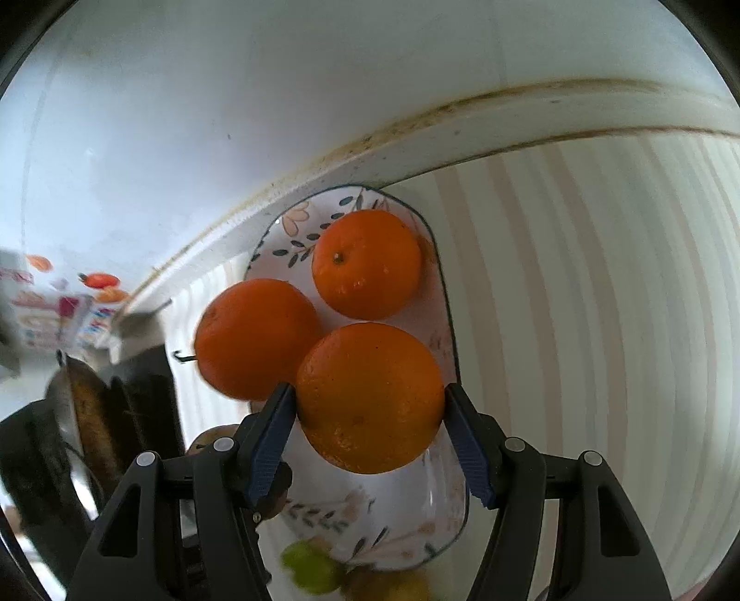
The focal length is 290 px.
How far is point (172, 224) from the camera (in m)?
0.198
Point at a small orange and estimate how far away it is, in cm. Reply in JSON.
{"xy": [371, 391], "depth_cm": 10.1}
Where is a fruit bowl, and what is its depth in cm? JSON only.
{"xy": [391, 520], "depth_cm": 16.3}
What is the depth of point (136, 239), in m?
0.195
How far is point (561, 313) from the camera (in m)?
0.141
